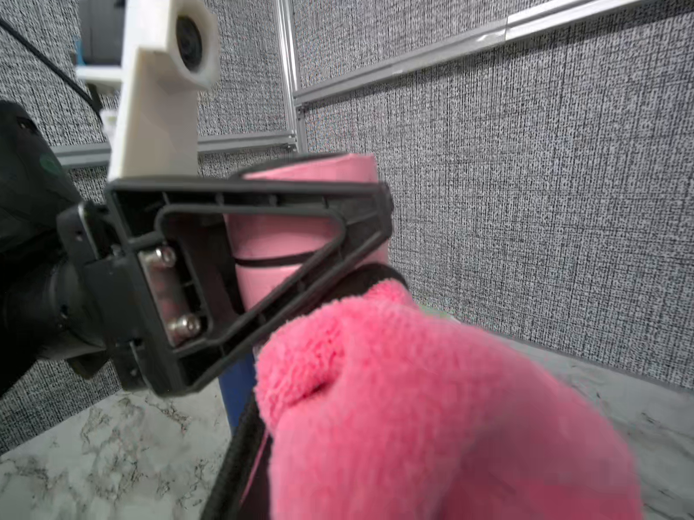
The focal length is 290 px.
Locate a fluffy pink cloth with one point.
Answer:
[424,404]

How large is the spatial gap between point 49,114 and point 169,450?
0.51 meters

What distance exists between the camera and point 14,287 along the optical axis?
0.12m

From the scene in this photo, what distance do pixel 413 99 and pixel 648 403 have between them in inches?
21.80

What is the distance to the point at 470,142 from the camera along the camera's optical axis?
0.55 m

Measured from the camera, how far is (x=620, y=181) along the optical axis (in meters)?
0.45

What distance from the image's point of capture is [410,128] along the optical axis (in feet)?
1.99

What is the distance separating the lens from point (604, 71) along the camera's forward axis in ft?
1.38

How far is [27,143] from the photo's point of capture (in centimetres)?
11.7

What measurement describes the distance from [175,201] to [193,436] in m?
0.45

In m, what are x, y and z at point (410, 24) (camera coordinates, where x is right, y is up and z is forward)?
(0.113, 0.405, 0.544)

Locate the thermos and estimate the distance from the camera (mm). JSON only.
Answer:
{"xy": [302, 216], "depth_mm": 79}

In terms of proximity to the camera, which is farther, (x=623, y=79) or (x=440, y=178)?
(x=440, y=178)

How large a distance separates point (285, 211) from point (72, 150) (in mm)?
556

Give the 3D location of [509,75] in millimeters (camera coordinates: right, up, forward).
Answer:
(250, 269, 483)

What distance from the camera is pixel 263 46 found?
0.65 meters

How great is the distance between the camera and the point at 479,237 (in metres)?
0.59

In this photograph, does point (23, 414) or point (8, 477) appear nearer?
point (8, 477)

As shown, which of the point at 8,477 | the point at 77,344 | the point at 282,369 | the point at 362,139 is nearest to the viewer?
the point at 282,369
